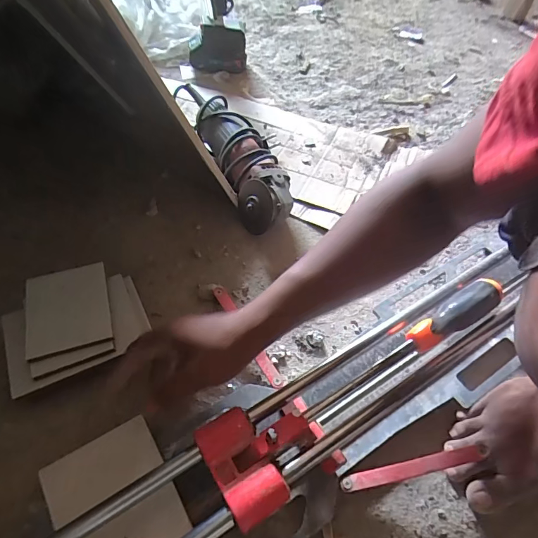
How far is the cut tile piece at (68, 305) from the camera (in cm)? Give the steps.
Edge pixels: (25, 321), (109, 302)
Actual size ≈ 9.4 cm
Size in pixels = √((109 − 25)² + (321 − 302)²) = 86 px
Focal length ≈ 400 px
Depth = focal length × actual size / size in pixels = 400 × 9.4 / 86 = 43.7 cm
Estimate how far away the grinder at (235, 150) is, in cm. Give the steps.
Edge pixels: (186, 83), (263, 233)
Actual size ≈ 26.7 cm
Size in pixels = √((263 − 186)² + (233 − 83)²) = 169 px
Depth = focal length × actual size / size in pixels = 400 × 26.7 / 169 = 63.2 cm
